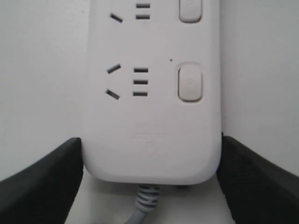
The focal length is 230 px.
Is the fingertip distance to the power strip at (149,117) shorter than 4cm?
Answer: Yep.
